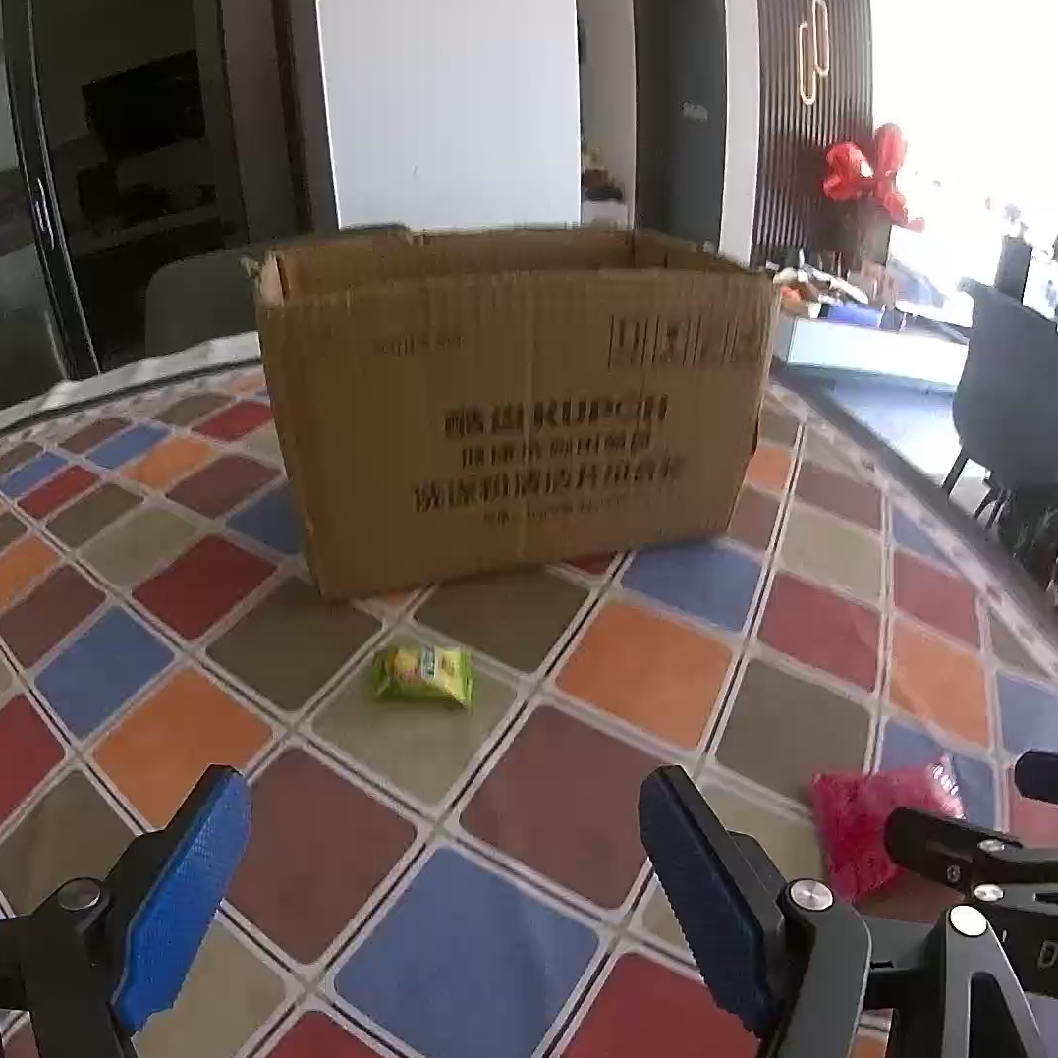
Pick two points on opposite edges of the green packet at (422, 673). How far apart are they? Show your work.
Actual size ≈ 4.2 cm
Opposite edges: (373, 667), (472, 680)
Size in the image = sqrt((472 - 373)^2 + (680 - 667)^2) = 100 px
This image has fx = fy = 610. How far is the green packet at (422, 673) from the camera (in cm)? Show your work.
Depth = focal length * actual size / size in the image = 610 * 4.2 / 100 = 25.6 cm
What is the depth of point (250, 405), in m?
0.494
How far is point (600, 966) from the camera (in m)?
0.168
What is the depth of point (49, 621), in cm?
30.5
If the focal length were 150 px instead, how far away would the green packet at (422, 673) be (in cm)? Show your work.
Depth = focal length * actual size / size in the image = 150 * 4.2 / 100 = 6.3 cm
